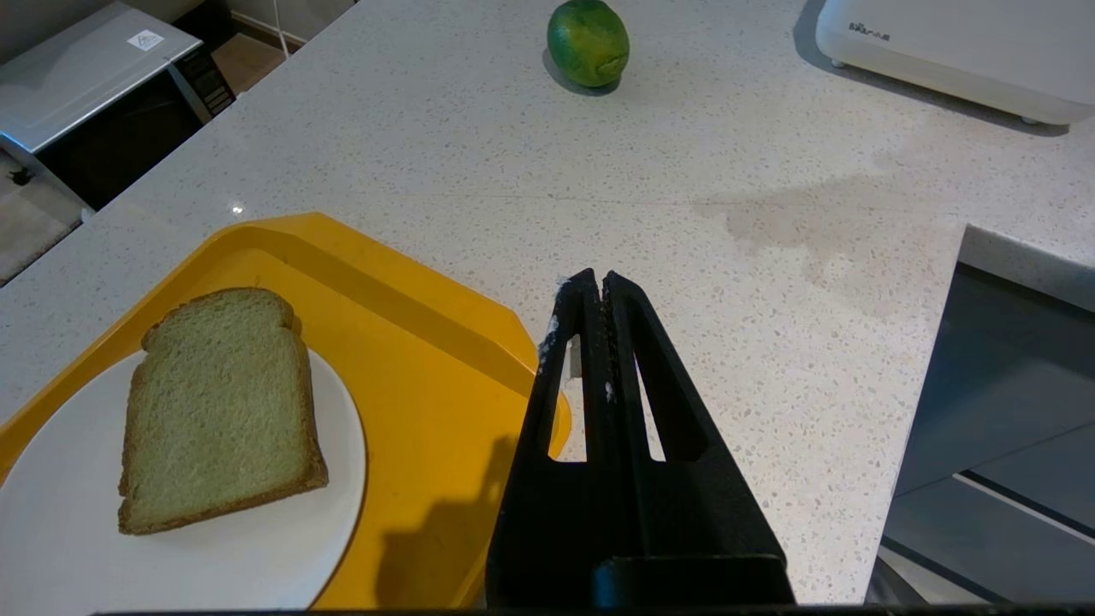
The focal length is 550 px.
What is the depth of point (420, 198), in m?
0.442
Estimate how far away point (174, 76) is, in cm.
145.9
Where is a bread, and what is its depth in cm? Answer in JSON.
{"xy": [218, 406], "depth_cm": 32.8}
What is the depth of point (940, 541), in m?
0.918
